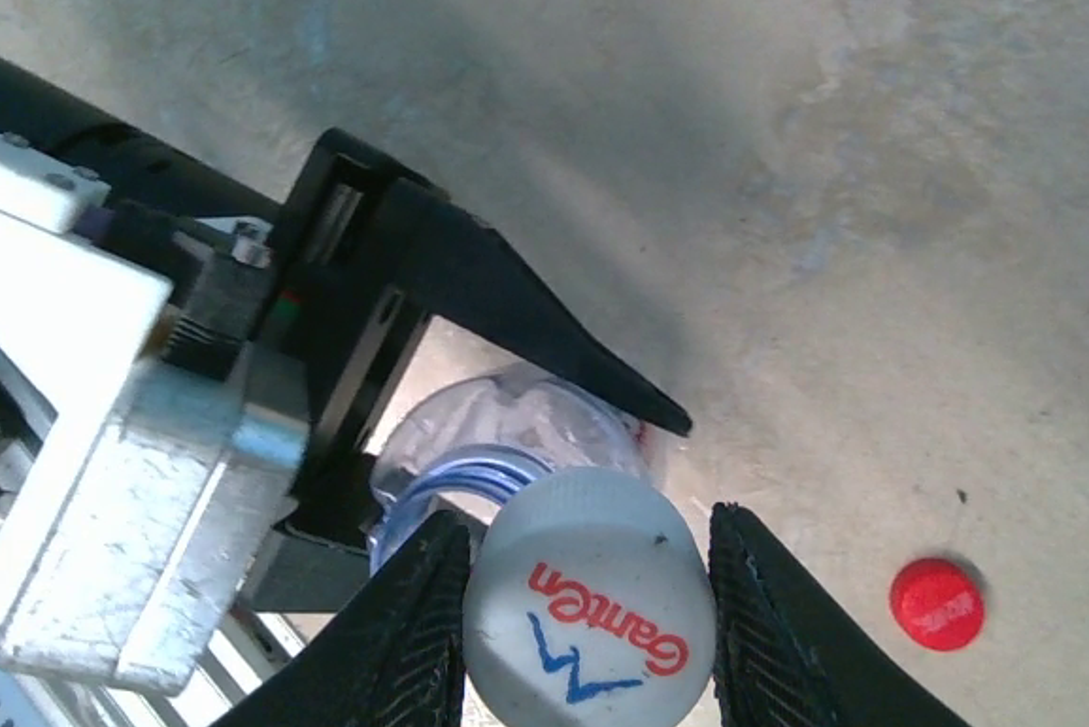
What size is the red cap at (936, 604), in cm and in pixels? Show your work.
Real size ~ 2.9 cm
Endpoints: (908, 633), (967, 574)
Apparent size = sqrt((967 - 908)**2 + (633 - 574)**2) = 83 px
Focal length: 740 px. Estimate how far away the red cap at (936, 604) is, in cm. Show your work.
Distance from the camera = focal length * real size / apparent size = 740 * 2.9 / 83 = 25.9 cm
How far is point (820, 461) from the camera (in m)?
0.276
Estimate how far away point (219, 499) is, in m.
0.092
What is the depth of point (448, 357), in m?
0.299
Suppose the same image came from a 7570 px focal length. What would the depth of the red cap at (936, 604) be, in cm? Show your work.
Distance from the camera = focal length * real size / apparent size = 7570 * 2.9 / 83 = 264.5 cm
